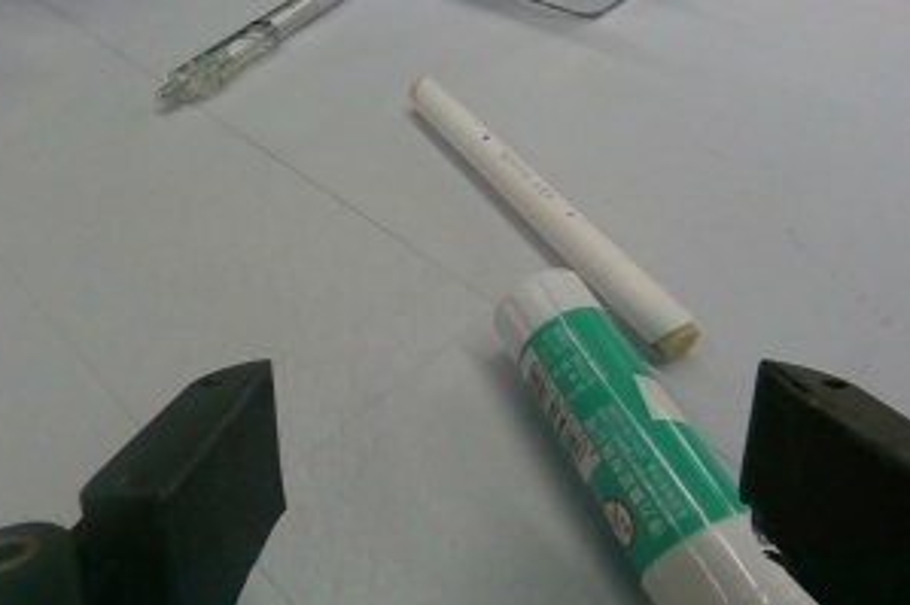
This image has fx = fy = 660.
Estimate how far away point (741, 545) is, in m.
0.12
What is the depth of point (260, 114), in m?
0.26
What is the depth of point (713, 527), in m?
0.12
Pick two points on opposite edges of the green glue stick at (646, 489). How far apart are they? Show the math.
Real size ≈ 2.4 cm
Opposite edges: (606, 517), (707, 450)
Size in pixels = sqrt((707 - 606)^2 + (517 - 450)^2) = 121 px
